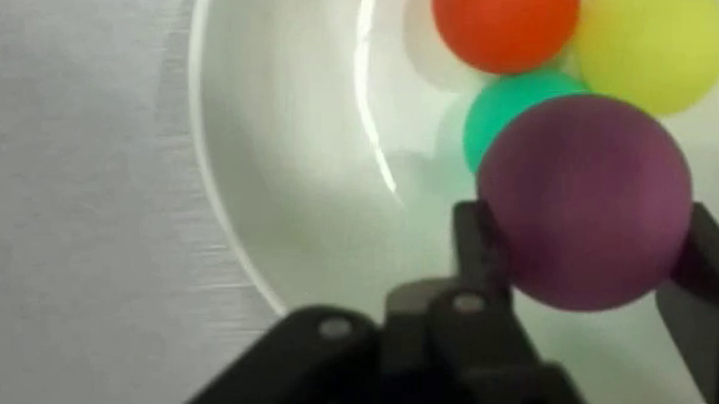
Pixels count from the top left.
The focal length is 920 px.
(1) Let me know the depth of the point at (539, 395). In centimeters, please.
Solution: 10.0 cm
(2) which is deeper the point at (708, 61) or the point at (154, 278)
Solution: The point at (154, 278)
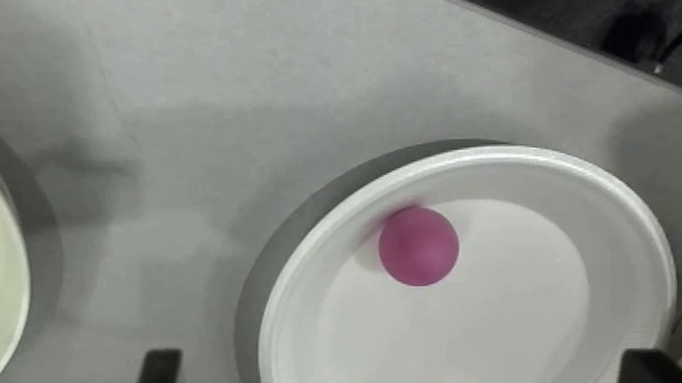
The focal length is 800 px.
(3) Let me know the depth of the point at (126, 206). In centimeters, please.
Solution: 39.8 cm
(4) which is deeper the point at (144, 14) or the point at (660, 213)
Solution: The point at (660, 213)
